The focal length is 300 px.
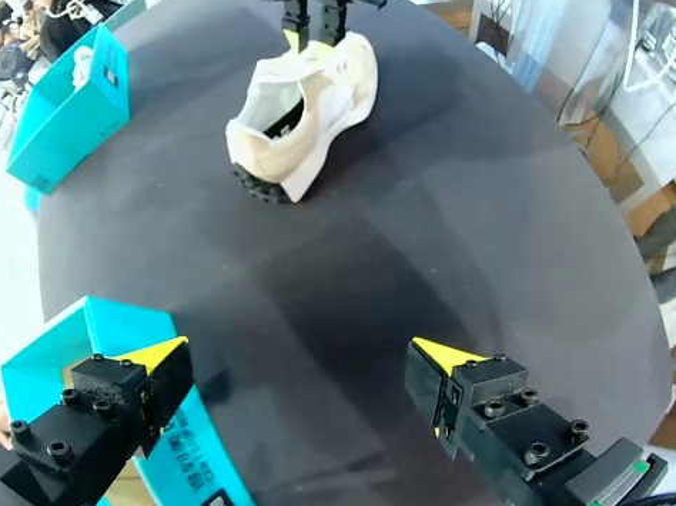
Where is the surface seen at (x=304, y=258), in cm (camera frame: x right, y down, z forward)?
(-3.9, 0.7, 34.8)

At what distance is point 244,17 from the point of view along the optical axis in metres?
0.504

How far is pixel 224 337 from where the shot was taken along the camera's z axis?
332 mm

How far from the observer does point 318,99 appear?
1.000 feet

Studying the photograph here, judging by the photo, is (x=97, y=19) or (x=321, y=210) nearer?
(x=321, y=210)

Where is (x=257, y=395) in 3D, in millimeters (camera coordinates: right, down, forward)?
(-87, 166, 311)

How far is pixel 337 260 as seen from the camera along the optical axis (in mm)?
343

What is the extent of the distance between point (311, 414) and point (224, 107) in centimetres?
46.2

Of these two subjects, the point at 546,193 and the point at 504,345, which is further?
the point at 546,193

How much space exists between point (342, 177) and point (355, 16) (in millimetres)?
381

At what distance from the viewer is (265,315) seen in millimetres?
335

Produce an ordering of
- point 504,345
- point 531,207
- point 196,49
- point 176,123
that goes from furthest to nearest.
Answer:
point 196,49
point 176,123
point 531,207
point 504,345

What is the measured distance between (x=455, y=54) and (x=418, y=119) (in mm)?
180

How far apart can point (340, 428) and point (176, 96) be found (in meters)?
0.599

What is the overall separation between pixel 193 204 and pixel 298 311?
21.2 cm

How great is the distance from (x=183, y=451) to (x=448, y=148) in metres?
0.472

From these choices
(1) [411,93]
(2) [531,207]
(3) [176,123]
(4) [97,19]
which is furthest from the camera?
(4) [97,19]

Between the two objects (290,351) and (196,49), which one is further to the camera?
(196,49)

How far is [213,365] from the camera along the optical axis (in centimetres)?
32.4

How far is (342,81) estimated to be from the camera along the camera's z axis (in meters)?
0.331

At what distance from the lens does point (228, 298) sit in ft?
1.128

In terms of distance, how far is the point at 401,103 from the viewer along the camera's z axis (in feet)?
1.282

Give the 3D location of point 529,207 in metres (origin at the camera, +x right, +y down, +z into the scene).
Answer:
(0.253, -0.053, 0.334)
